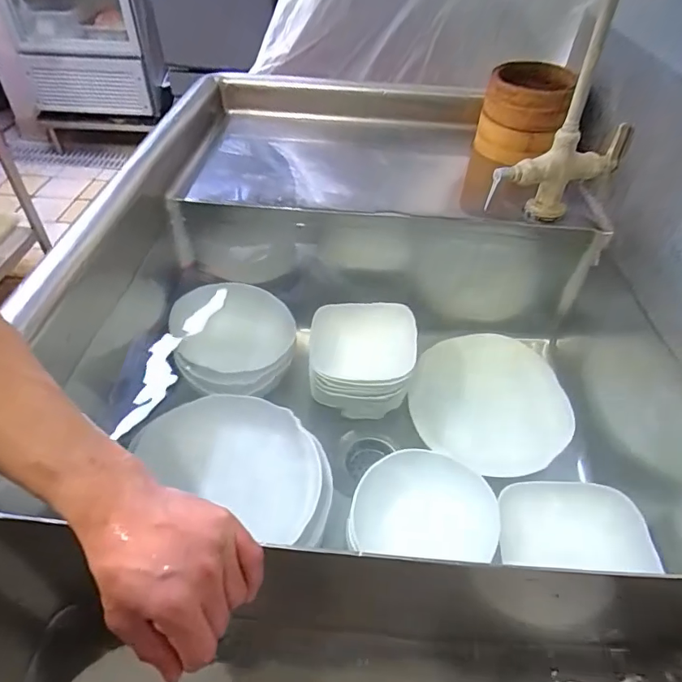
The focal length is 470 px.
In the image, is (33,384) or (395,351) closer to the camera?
(33,384)

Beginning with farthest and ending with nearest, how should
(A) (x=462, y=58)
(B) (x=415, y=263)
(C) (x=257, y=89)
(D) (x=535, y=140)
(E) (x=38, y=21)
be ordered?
(E) (x=38, y=21) > (A) (x=462, y=58) > (C) (x=257, y=89) > (D) (x=535, y=140) > (B) (x=415, y=263)

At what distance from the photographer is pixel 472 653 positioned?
0.458 metres

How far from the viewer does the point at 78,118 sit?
7.604ft

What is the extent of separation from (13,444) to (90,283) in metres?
0.422

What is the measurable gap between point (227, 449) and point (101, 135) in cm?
235.3

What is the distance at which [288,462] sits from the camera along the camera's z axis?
568 mm

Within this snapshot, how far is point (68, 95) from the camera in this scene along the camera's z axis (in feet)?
7.309

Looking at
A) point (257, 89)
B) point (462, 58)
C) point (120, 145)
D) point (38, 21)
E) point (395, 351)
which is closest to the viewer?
point (395, 351)

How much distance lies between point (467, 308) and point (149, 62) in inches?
80.89

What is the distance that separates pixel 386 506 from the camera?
20.76 inches

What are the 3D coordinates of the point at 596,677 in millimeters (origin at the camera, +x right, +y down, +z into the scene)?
(245, 323, 455)

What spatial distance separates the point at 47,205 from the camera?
1894 mm

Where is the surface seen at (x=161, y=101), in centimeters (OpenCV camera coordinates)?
(-81.1, -108.6, 214.8)

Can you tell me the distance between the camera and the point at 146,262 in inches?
26.19

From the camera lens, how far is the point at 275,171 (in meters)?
0.740

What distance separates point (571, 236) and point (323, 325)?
1.185 feet

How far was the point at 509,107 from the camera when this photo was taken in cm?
72.4

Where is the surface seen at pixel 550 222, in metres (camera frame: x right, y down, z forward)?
(0.290, -0.164, 0.659)

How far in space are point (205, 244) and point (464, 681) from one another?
23.76 inches

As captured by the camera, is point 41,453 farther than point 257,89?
No

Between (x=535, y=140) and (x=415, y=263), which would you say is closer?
(x=415, y=263)

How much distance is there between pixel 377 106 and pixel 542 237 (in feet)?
1.325
